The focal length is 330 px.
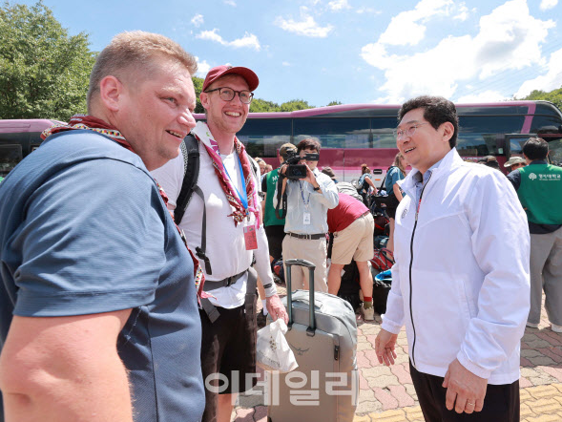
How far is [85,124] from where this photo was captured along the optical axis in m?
0.78

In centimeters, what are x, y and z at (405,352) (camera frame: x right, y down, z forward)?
(130, 149, 349)

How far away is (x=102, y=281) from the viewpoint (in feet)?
1.74

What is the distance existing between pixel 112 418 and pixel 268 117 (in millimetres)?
11462

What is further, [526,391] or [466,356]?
[526,391]

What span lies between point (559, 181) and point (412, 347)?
3.41 meters

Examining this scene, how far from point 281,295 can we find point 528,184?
326 cm

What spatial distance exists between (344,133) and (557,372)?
29.5 ft

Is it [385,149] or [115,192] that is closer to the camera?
[115,192]

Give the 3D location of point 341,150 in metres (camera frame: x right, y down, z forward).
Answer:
(2.01, -2.02, 11.12)

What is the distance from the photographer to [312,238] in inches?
144

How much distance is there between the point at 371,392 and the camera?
2856 millimetres

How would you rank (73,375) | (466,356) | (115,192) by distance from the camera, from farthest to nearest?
(466,356), (115,192), (73,375)

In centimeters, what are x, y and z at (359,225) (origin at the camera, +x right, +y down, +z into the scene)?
(93, 17, 394)

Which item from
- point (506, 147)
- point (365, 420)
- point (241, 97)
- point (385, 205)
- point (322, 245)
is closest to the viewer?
point (241, 97)

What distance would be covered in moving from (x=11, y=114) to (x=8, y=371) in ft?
66.9

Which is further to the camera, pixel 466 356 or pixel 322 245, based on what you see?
pixel 322 245

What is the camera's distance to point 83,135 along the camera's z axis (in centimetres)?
68

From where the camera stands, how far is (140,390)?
0.72m

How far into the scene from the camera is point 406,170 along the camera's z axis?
203 inches

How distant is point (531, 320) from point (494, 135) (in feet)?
27.4

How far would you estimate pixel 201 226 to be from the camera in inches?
64.0

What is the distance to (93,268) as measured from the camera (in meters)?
0.53
